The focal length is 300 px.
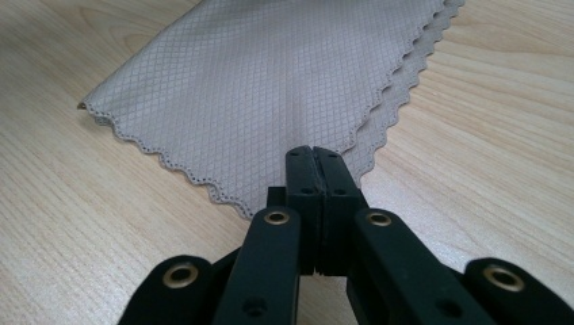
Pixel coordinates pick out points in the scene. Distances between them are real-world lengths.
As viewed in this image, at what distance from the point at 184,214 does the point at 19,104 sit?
10.7cm

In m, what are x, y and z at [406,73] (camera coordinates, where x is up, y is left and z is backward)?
(0.045, -0.061, -0.148)

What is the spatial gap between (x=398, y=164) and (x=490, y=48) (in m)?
0.097

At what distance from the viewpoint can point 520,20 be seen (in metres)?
0.170

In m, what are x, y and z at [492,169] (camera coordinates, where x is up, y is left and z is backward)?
(-0.003, -0.084, -0.120)

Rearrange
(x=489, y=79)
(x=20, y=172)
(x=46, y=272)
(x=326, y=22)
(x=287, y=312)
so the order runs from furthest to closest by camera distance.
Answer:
(x=326, y=22) → (x=489, y=79) → (x=20, y=172) → (x=46, y=272) → (x=287, y=312)

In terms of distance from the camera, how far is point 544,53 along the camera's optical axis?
0.510 ft

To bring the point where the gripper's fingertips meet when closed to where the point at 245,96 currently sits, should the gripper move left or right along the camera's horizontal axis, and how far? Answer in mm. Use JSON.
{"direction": "left", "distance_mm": 27}

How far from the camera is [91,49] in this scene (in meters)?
0.162

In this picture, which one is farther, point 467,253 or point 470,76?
point 470,76

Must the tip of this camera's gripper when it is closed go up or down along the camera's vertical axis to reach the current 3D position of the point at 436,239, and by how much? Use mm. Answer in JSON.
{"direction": "down", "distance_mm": 21}

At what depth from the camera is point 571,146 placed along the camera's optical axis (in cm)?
12.5

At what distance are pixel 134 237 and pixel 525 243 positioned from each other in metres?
0.141

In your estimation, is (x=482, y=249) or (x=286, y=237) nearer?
(x=286, y=237)

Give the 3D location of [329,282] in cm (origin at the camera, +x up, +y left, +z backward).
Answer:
(-4.0, -1.4, -9.9)

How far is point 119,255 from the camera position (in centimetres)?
10.4

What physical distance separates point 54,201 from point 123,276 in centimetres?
4.5

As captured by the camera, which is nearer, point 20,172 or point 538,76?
point 20,172

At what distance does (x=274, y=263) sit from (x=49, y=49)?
18.7 centimetres

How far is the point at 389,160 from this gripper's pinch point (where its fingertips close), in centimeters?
3.6

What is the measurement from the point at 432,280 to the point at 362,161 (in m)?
0.074

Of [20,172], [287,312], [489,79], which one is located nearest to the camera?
[287,312]

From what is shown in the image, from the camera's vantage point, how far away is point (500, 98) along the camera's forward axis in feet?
0.458

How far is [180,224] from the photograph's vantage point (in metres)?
0.110

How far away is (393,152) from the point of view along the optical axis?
0.409 feet

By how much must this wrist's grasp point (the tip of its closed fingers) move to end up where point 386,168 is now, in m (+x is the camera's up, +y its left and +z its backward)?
(0.004, -0.032, -0.008)

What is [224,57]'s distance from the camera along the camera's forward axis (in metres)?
0.150
